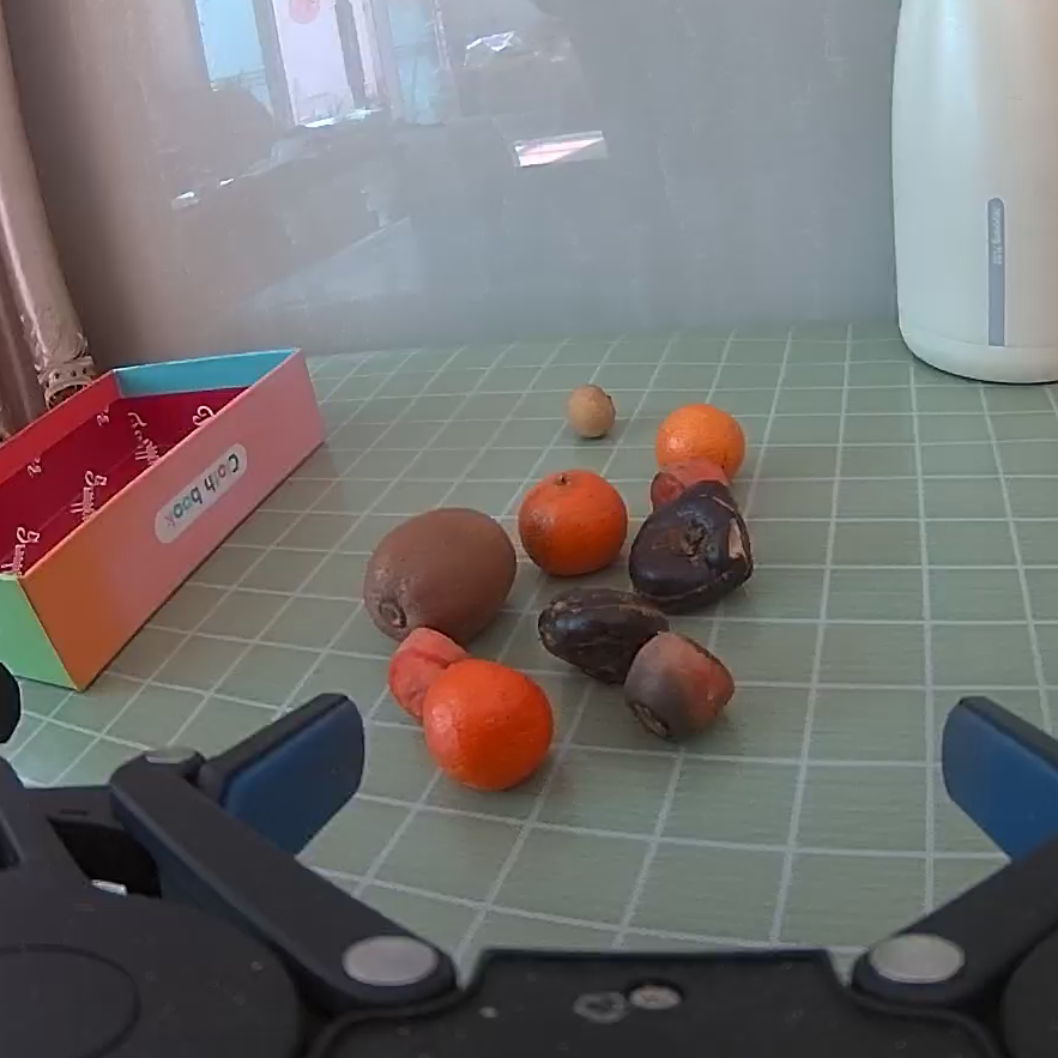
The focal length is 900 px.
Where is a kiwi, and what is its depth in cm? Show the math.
Pixel: (440, 569)
Opposite edges: (366, 570), (515, 578)
Size in the image = √((515 - 366)² + (578 - 570)²) = 149 px
Physical size ≈ 5.3 cm
Distance from the camera = focal length × physical size / size in the image = 900 × 5.3 / 149 = 32.0 cm
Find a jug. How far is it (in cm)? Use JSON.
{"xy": [1007, 180], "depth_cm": 39.7}
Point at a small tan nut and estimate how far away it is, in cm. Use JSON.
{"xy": [587, 407], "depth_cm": 44.6}
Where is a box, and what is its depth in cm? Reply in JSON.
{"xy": [108, 520], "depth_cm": 32.7}
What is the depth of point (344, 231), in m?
0.644
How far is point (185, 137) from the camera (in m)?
0.634
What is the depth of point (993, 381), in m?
0.447
